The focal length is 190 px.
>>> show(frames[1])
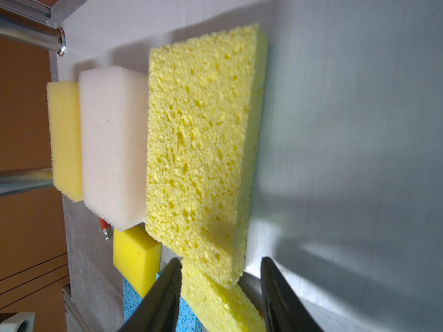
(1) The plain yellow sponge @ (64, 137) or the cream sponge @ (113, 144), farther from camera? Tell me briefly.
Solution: The plain yellow sponge is further.
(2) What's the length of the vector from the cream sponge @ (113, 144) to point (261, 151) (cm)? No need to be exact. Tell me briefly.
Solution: approx 10 cm
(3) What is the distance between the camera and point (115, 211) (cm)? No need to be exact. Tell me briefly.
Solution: The depth is 14 cm.
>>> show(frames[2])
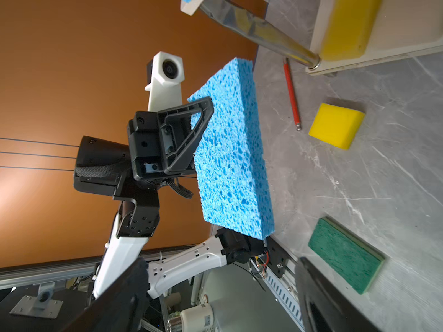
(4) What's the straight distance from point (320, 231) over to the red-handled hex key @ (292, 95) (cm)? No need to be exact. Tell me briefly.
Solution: They're about 33 cm apart.
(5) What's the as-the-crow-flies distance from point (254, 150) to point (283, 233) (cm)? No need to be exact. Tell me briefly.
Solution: Around 44 cm.
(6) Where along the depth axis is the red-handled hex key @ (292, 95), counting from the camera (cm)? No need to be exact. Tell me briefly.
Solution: 50 cm or so.
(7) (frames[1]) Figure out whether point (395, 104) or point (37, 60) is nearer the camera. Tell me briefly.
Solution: point (395, 104)
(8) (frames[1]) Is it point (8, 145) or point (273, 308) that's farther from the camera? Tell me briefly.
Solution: Point (8, 145) is further.
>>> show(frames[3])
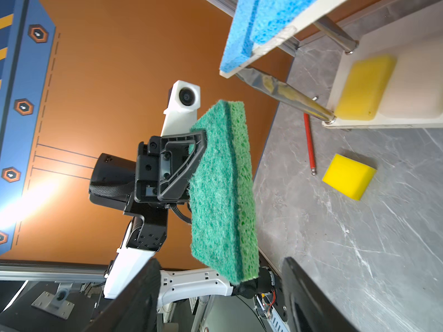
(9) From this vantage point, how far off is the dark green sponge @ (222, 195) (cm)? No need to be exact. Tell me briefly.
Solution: 13 cm or so.
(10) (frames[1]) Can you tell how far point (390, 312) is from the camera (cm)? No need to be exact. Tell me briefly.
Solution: 8 cm from the camera.
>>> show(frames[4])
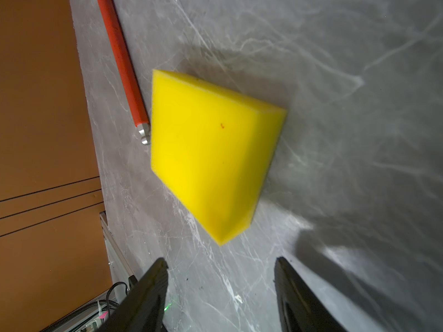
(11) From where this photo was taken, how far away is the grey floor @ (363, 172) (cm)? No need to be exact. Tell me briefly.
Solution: Somewhere near 7 cm.
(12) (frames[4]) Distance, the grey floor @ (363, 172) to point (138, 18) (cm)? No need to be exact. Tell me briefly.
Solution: Just about 20 cm.
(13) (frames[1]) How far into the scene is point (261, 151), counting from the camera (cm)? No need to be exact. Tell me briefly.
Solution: Close to 10 cm.
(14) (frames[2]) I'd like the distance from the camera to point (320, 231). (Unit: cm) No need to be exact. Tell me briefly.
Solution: 40 cm or so.
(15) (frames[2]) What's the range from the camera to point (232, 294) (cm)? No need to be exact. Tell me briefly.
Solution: That's 69 cm.
